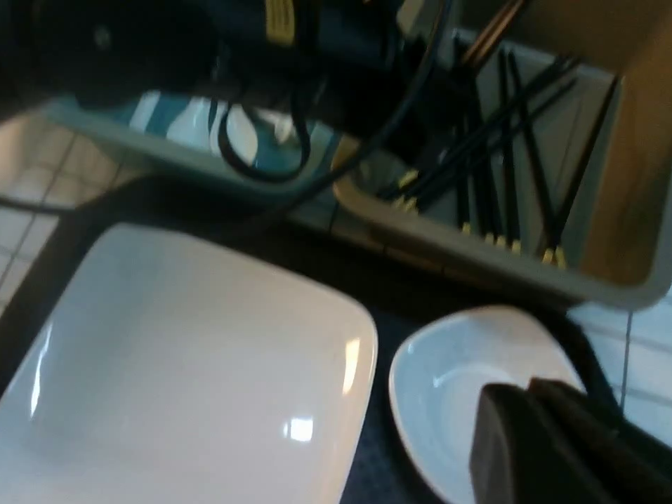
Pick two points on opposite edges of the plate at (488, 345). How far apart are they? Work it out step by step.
True span ≈ 13.4 cm
Opposite edges: (408, 454), (537, 321)
Apparent span = √((537 - 408)² + (454 - 321)²) = 185 px
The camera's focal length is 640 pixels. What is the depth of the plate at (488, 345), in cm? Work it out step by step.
Distance from the camera = focal length · true span / apparent span = 640 · 13.4 / 185 = 46.4 cm
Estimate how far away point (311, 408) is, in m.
0.449
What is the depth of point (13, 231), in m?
0.518
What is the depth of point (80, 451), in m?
0.439
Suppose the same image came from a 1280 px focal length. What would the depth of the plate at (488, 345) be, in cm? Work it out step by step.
Distance from the camera = focal length · true span / apparent span = 1280 · 13.4 / 185 = 92.7 cm
